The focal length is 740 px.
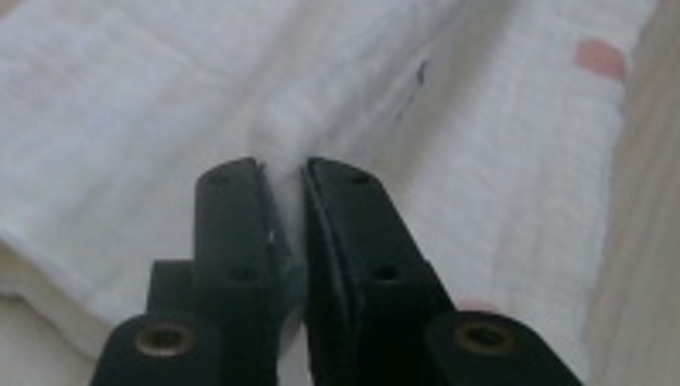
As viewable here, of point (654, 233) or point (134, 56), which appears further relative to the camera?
point (654, 233)

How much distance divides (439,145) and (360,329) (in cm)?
11.9

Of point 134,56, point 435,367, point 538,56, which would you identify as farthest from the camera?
point 538,56

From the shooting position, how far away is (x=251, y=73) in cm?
17.7

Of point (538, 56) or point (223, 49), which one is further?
point (538, 56)

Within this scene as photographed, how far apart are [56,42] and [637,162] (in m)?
0.151

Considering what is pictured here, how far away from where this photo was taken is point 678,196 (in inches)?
8.13

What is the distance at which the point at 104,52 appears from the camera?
16.7 centimetres

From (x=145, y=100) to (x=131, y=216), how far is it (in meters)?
0.032

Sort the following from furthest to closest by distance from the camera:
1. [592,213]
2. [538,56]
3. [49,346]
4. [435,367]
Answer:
[538,56]
[592,213]
[49,346]
[435,367]

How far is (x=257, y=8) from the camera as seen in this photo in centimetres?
18.7

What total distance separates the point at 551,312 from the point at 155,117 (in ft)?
0.323

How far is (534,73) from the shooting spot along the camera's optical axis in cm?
21.4

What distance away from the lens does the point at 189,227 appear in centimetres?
15.0

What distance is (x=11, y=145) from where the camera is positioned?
0.486 ft

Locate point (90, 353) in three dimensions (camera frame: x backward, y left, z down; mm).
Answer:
(-132, 46, 30)

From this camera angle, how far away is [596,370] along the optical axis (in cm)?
17.2

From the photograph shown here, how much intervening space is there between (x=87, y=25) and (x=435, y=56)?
91 mm

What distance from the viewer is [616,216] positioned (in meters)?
0.196

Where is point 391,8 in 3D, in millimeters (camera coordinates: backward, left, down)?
(-197, -13, -48)

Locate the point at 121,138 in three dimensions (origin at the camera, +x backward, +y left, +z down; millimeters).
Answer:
(-157, 48, -12)

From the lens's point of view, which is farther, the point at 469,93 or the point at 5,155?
the point at 469,93
